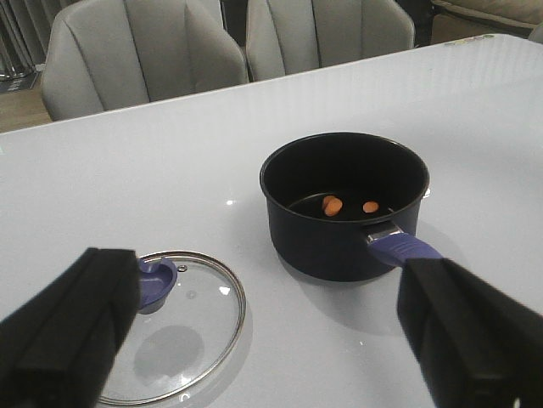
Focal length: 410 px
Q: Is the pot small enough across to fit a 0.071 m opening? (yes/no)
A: no
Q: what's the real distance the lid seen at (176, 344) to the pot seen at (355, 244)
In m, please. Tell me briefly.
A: Close to 0.186 m.
